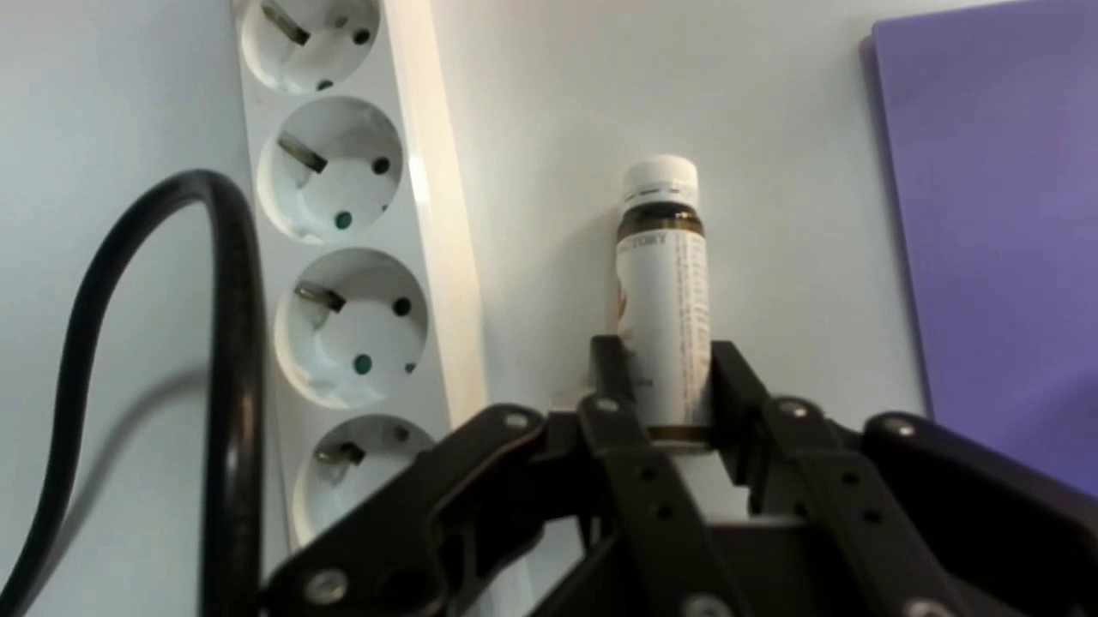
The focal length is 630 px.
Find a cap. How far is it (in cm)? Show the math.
Location: (661, 178)
Endpoints: (624, 183), (697, 180)
Span in the image = √((697 − 624)² + (183 − 180)²) = 73 px
Real span ≈ 2.0 cm
Depth = focal length × real span / span in the image = 630 × 2.0 / 73 = 17.3 cm
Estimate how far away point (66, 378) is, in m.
0.164
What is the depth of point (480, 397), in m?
0.169
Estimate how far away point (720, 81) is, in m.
0.188
